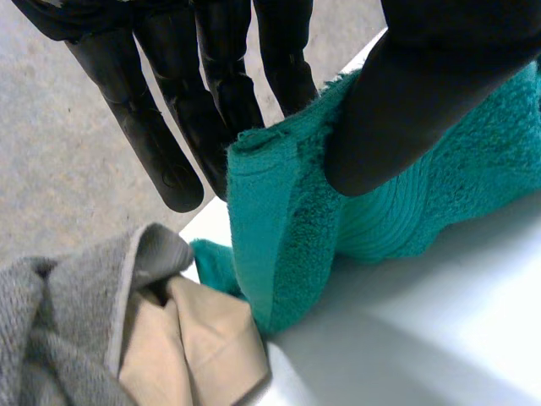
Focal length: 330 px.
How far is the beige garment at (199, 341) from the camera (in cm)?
23.3
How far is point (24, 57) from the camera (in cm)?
58.6
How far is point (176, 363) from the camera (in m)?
0.22
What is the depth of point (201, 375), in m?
0.23
